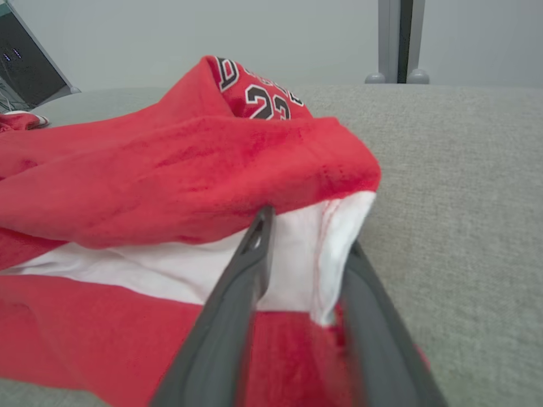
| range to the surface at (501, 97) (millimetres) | 188 |
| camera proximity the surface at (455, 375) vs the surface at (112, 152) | surface at (455, 375) |
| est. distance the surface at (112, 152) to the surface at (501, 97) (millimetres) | 255 |
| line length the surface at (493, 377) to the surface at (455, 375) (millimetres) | 12 |
